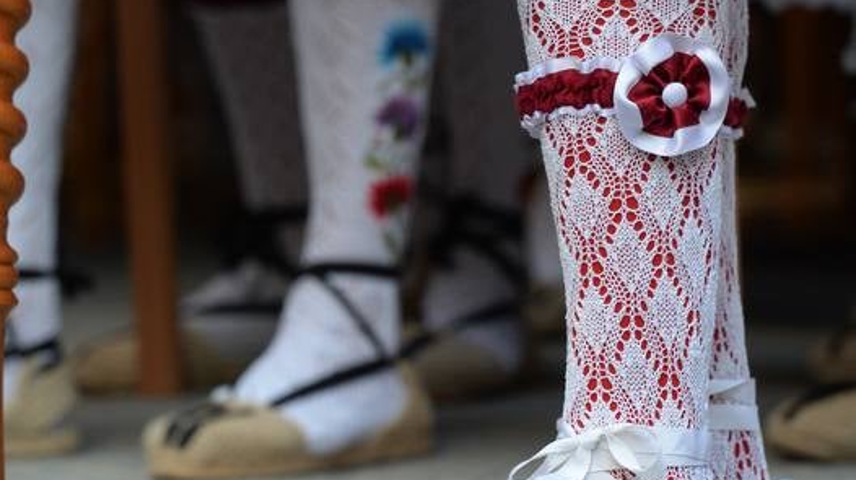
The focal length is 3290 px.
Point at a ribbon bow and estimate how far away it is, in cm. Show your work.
Pixel: (602, 466)
Edge pixels: (508, 479), (703, 461)
Apparent size = √((703 − 508)² + (479 − 461)²) = 196 px
True size ≈ 10.6 cm
Distance from the camera = focal length × true size / apparent size = 3290 × 10.6 / 196 = 177.9 cm
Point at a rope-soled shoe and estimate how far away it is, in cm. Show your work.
Pixel: (280, 436)
Edge pixels: (150, 472), (410, 368)
Apparent size = √((410 − 150)² + (472 − 368)²) = 280 px
True size ≈ 20.6 cm
Distance from the camera = focal length × true size / apparent size = 3290 × 20.6 / 280 = 242.1 cm
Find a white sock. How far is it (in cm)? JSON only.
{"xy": [353, 181], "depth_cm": 250.0}
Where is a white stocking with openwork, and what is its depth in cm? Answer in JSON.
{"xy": [625, 251], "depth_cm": 178.9}
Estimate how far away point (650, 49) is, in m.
1.790
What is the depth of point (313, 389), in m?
2.434
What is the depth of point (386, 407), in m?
2.477
